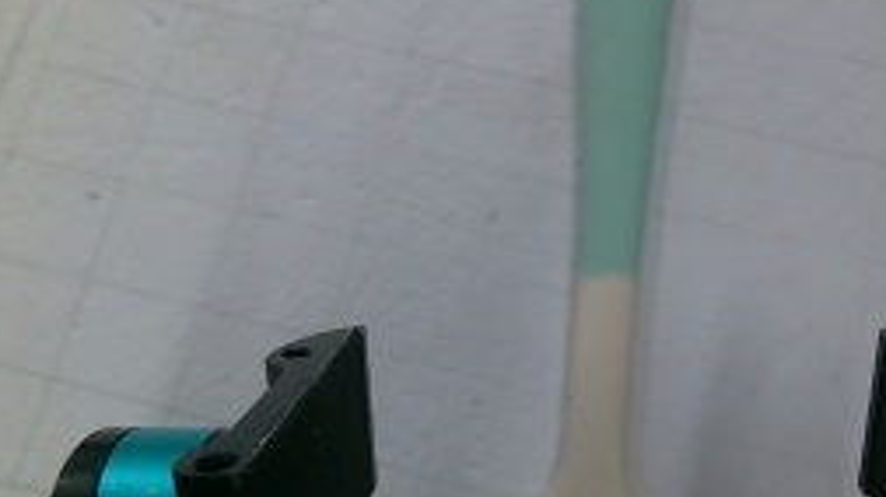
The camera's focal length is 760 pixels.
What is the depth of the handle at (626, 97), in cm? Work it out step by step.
Actual span ≈ 1.6 cm
Opposite edges: (579, 94), (660, 100)
Span in pixels = √((660 - 579)² + (100 - 94)²) = 81 px
Distance = focal length · actual span / span in pixels = 760 · 1.6 / 81 = 15.0 cm
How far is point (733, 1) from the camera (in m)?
0.154
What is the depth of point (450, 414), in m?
0.139
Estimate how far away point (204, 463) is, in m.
0.067
